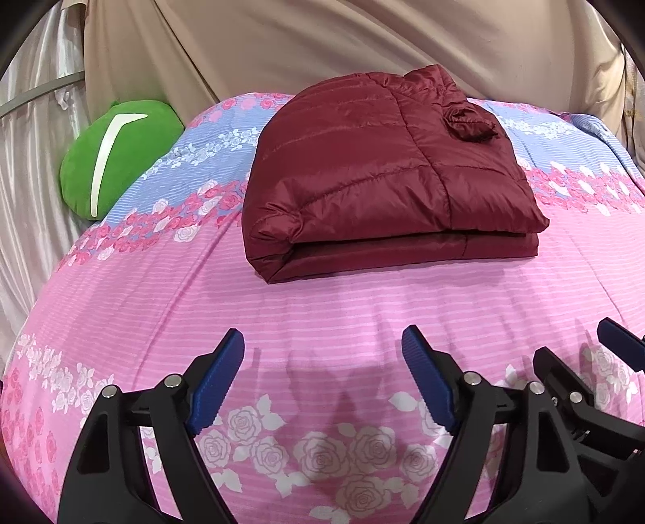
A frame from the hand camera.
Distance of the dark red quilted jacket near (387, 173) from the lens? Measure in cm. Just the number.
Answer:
14.1
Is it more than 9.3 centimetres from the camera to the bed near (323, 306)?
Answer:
yes
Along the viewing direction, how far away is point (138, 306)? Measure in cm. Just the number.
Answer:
18.8
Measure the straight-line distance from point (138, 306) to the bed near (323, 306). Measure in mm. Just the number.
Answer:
179
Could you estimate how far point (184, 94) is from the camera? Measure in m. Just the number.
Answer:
0.413
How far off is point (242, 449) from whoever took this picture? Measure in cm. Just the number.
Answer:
10.0
